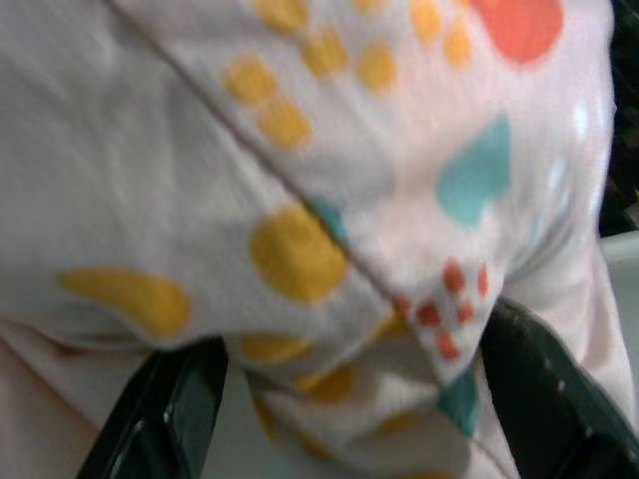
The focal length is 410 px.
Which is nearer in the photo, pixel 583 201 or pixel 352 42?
pixel 352 42

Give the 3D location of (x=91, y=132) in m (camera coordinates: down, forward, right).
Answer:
(-0.016, 0.060, -0.034)

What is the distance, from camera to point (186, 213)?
0.060 m

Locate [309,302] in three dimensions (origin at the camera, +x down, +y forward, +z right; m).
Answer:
(0.010, 0.066, -0.002)

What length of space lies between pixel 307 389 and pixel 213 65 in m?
0.066

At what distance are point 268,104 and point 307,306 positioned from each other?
0.032 meters

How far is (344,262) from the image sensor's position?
6.3 cm

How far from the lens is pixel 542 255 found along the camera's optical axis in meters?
0.103

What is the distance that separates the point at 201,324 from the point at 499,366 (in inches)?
2.52

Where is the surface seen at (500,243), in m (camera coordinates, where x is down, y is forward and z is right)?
(0.001, 0.084, 0.038)

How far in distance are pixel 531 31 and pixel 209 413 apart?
9.8 cm

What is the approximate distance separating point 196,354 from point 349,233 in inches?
1.47

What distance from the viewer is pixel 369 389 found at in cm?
8.5

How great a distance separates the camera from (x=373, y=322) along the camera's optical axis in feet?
0.230

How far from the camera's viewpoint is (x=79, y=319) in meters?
0.079

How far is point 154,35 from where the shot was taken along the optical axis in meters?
0.056

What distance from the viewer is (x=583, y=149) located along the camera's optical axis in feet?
0.295

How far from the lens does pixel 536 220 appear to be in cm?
9.2

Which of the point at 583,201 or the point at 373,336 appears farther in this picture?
the point at 583,201

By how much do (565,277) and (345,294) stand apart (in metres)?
0.078

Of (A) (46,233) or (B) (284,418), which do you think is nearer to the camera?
(A) (46,233)
